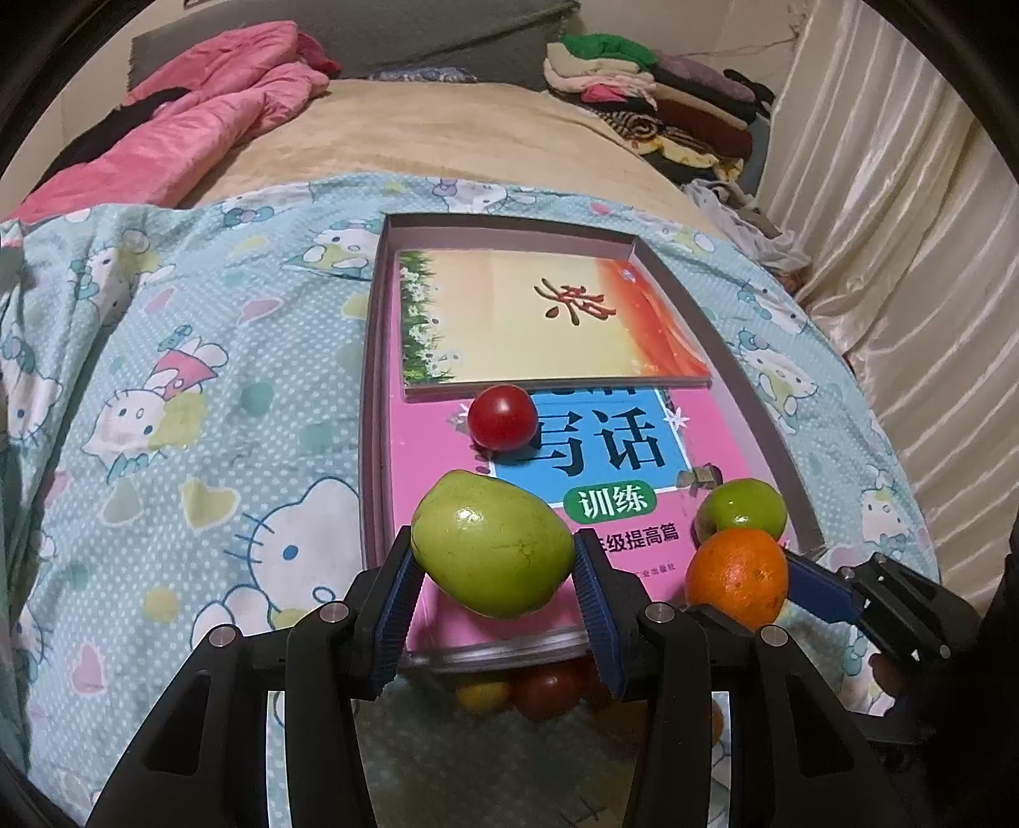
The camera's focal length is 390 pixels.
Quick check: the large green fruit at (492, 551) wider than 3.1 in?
No.
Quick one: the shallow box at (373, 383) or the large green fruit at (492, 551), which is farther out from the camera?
The shallow box.
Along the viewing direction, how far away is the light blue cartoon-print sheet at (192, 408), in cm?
Around 16.7 cm.
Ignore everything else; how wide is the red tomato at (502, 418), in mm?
Around 32 mm.
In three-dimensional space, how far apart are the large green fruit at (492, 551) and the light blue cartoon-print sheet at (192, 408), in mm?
Around 188 mm.
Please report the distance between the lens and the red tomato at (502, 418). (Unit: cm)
Around 17.5 cm.
